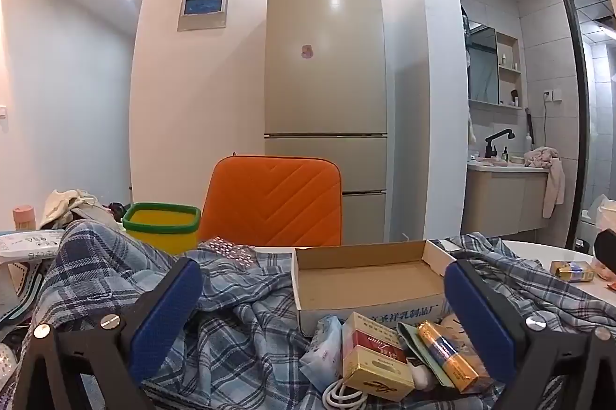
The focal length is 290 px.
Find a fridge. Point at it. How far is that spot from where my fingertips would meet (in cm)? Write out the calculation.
Where the fingertips would meet: at (320, 251), depth ≈ 13.1 cm
Fridge: at (325, 94), depth ≈ 113.8 cm
Ahead = object depth - fingertip depth = 113.8 - 13.1 = 100.7 cm
Right of the fingertips ≈ 2.2 cm
Down from the fingertips ≈ -37.3 cm
Distance = sqrt(ahead^2 + right^2 + down^2) = sqrt(100.7^2 + 2.2^2 + (-37.3)^2) = 107.4 cm
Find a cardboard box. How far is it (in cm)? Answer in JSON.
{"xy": [375, 366], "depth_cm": 18.2}
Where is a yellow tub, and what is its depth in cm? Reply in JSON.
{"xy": [167, 227], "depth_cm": 39.9}
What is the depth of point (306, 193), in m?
0.637
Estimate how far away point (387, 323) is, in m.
0.295
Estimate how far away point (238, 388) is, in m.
0.203
